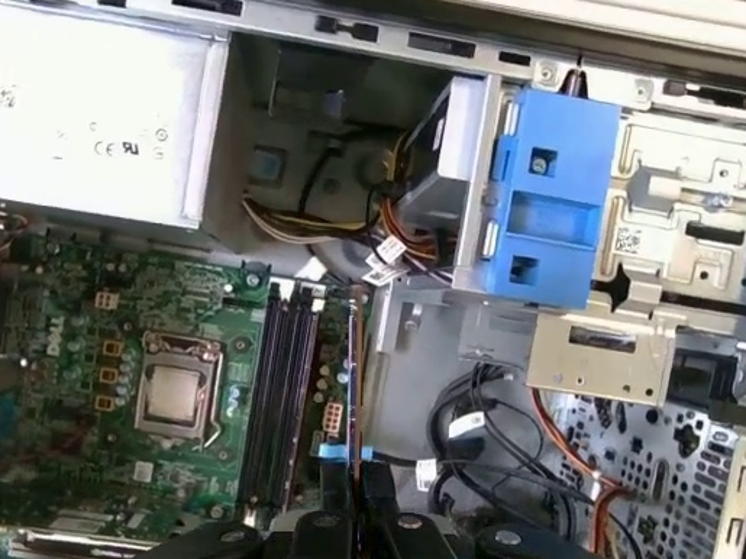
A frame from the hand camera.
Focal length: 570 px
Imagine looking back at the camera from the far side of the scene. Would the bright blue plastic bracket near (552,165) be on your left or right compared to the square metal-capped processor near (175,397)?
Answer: Left
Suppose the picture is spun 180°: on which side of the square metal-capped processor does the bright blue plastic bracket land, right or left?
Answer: Left
